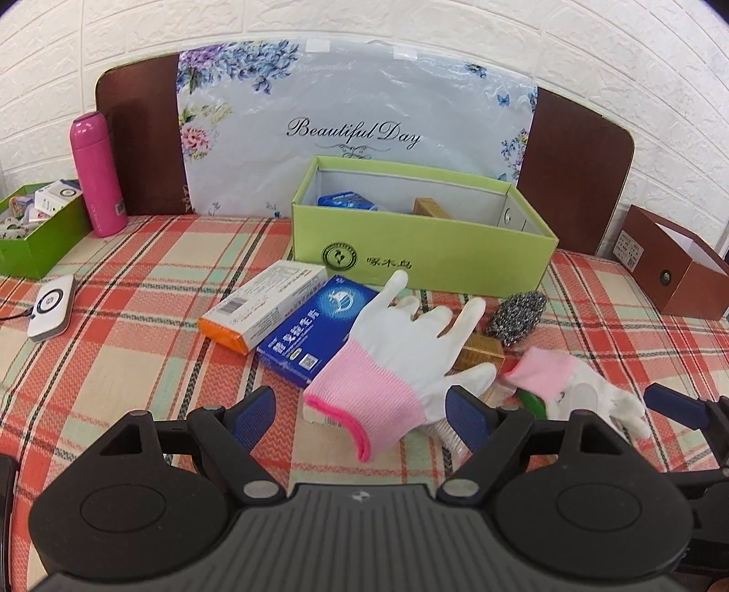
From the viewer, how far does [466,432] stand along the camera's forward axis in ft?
0.381

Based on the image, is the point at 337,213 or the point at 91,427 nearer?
the point at 91,427

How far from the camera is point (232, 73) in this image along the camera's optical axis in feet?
1.088

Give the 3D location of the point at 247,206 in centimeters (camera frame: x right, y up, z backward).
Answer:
(-16.6, 15.0, -46.4)

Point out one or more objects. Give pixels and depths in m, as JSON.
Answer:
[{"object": "floral panel", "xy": [356, 123], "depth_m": 0.386}, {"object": "pink cuff", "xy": [369, 399], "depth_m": 0.201}, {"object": "light green open box", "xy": [424, 255], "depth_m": 0.333}, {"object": "blue carton", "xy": [315, 333], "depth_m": 0.259}, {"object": "white-and-orange carton", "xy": [264, 305], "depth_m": 0.276}, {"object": "pink bottle", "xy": [98, 178], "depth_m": 0.355}]

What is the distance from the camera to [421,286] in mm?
362

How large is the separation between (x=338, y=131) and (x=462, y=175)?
0.176 meters

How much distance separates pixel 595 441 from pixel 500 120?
43.2 centimetres

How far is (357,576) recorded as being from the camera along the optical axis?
0.127ft

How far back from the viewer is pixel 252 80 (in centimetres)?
34.1

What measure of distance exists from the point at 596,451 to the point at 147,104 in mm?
566

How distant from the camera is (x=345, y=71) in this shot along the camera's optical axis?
0.340 m

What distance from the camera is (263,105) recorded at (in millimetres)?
365

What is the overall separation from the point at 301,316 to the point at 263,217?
0.872ft

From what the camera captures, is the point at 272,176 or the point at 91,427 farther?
the point at 272,176

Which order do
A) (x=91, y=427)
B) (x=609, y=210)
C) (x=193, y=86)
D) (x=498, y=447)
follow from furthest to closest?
1. (x=609, y=210)
2. (x=193, y=86)
3. (x=91, y=427)
4. (x=498, y=447)

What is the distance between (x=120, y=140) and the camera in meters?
0.376

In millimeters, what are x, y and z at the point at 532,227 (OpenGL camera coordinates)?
(208, 97, -362)
